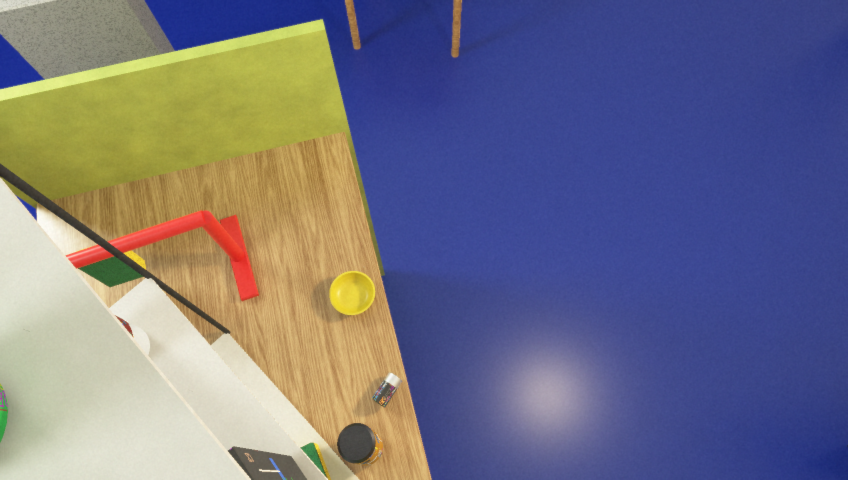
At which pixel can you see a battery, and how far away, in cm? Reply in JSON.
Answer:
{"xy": [387, 389], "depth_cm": 95.7}

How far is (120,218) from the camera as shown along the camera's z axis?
3.621 ft

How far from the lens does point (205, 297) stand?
41.15 inches

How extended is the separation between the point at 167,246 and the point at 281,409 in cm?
36.7

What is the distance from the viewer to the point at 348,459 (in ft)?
2.685

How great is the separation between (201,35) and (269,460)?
220.1 cm

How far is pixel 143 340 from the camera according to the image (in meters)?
0.692

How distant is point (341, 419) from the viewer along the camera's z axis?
0.966 m

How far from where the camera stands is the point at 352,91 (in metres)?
2.256

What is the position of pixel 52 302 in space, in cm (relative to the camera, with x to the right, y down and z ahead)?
(-25.7, 4.3, 41.7)

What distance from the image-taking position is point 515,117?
2.203 m

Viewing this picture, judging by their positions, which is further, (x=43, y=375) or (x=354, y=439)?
(x=354, y=439)

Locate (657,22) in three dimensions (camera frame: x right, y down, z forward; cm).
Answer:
(91.0, -84.7, 235.2)

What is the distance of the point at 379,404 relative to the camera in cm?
96.9

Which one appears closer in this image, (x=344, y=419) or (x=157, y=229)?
(x=157, y=229)

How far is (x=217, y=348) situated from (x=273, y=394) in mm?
125

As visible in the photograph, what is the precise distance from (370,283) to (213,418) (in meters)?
0.404
